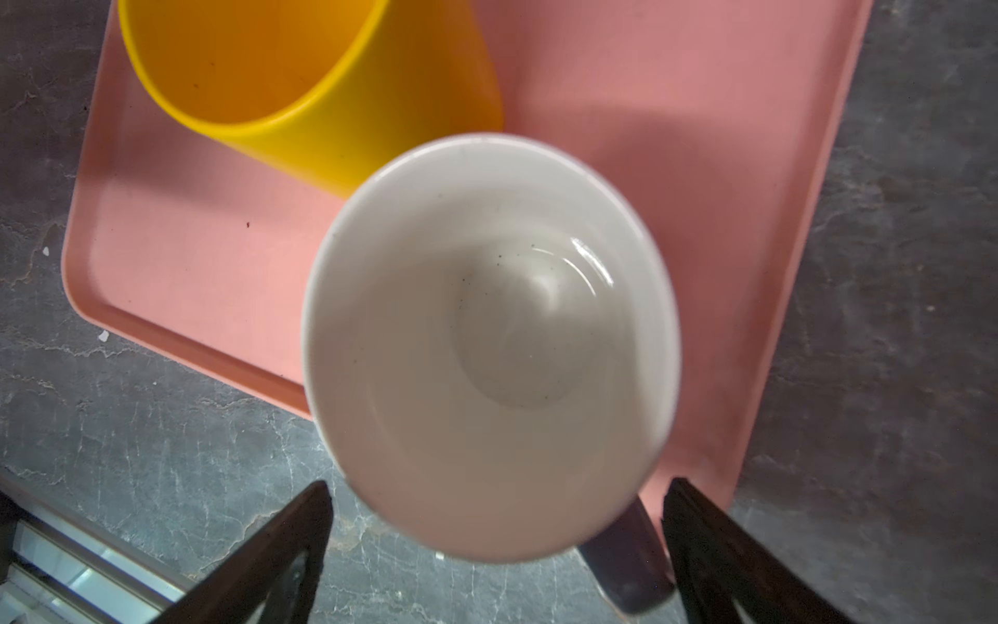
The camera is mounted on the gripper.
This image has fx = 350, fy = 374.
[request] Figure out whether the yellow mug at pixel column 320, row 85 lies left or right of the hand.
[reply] left
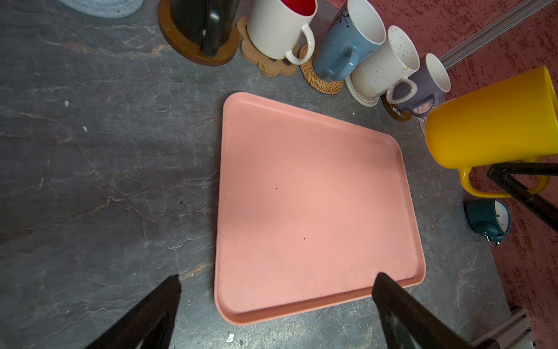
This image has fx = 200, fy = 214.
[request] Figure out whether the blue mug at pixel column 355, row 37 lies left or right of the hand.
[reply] right
